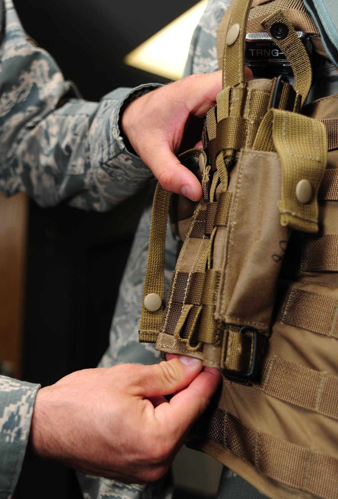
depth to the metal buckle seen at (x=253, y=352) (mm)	406
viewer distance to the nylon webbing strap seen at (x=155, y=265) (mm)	519
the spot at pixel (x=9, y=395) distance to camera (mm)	434
